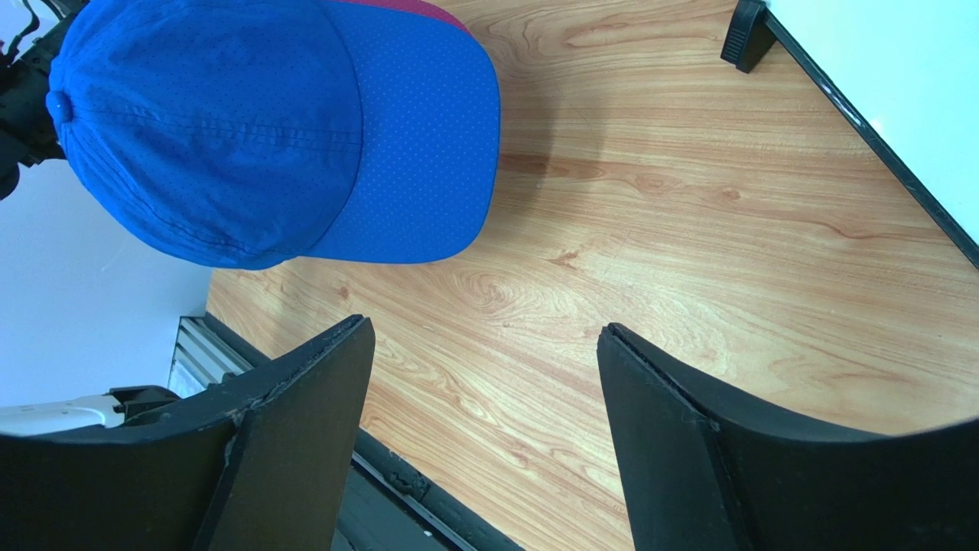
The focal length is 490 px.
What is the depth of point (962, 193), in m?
0.20
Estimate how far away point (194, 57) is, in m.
0.25
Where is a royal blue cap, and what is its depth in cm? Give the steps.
Pixel: (231, 126)
Edge pixels: (56, 135), (500, 135)
Apparent size = 500 - 56 = 444 px
Physical size: about 23.5 cm
Distance = focal length * physical size / apparent size = 490 * 23.5 / 444 = 25.9 cm
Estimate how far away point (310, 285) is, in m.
0.56
